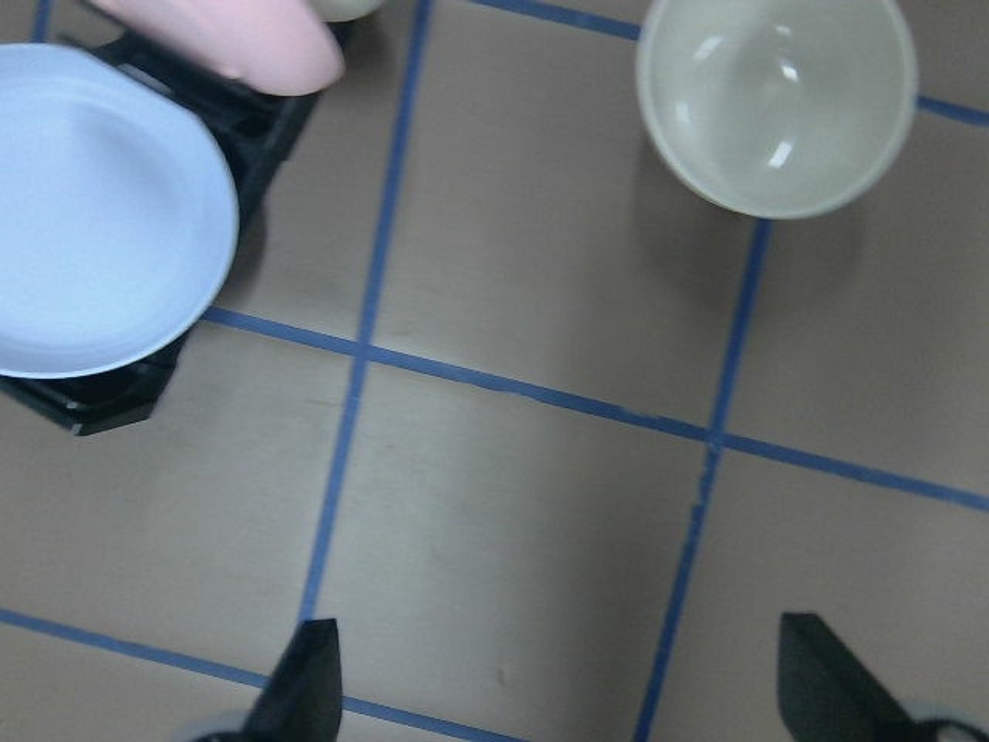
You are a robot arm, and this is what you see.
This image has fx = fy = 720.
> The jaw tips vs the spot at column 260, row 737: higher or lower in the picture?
higher
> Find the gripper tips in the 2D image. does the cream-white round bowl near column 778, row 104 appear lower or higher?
higher
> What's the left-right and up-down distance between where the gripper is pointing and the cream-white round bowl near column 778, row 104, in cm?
right by 16.4 centimeters; up by 19.5 centimeters
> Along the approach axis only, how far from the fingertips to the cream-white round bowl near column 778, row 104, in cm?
approx. 32.3 centimeters
